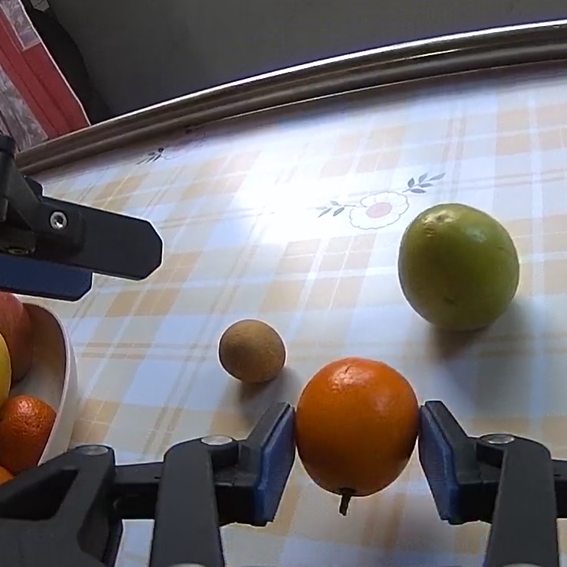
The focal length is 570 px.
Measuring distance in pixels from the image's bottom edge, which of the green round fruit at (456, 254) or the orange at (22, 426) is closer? The orange
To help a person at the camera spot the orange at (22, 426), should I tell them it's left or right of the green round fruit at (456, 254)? Left
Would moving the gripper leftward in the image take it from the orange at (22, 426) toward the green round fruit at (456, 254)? No
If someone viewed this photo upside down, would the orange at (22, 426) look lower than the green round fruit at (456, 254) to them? No
